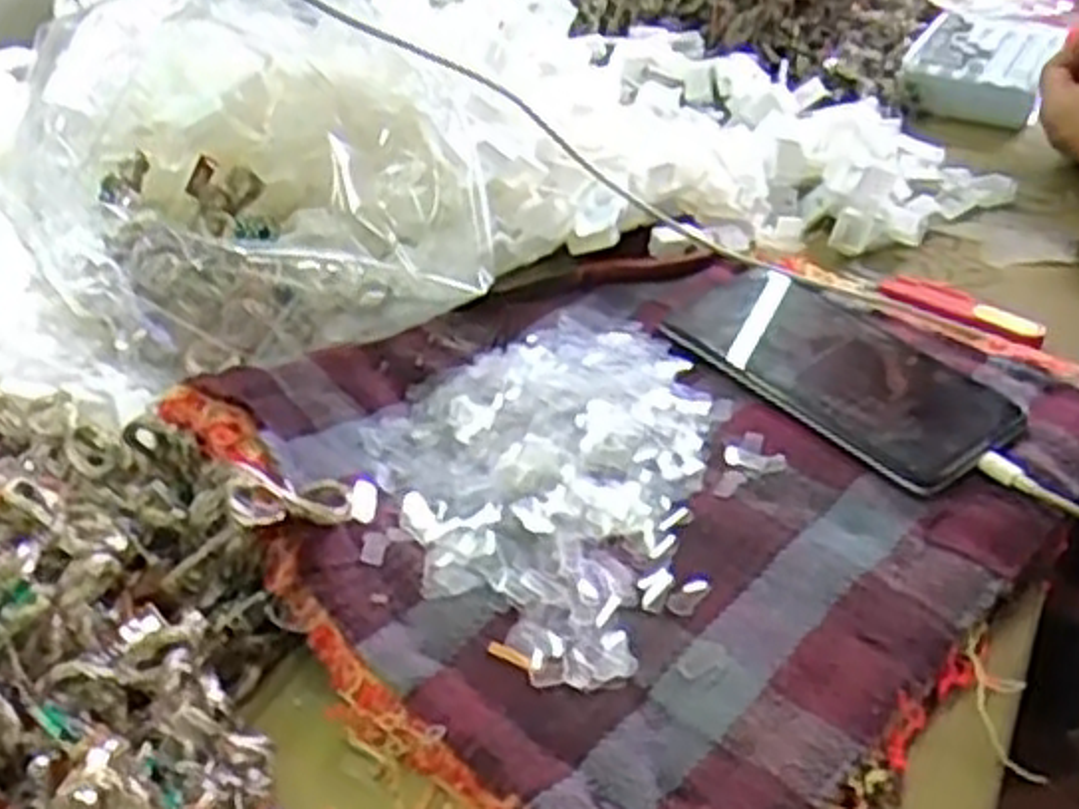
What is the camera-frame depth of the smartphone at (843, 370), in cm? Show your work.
Edges: (706, 291), (980, 459)
Real size across the line of sight ~ 14.9 cm
Size in pixels = sqrt((980 - 706)**2 + (459 - 291)**2) = 321 px
Focal length ~ 1170 px
Distance from the camera = focal length * real size / size in pixels = 1170 * 14.9 / 321 = 54.3 cm
